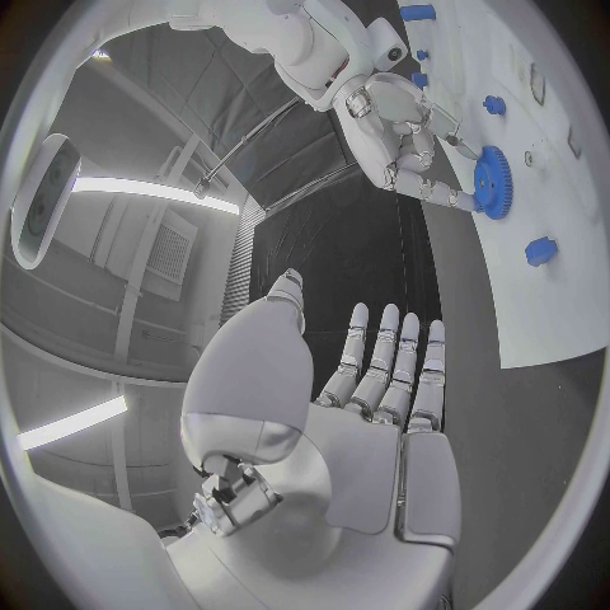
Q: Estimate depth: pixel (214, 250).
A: 7.2 feet
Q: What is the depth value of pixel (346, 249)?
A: 2.9 feet
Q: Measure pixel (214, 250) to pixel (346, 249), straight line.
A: 6.6 feet
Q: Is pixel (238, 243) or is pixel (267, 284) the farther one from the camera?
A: Pixel (238, 243)
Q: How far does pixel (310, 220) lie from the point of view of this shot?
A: 3.5 feet
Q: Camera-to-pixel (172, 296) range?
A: 6.0 feet
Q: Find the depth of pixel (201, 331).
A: 6.8 feet
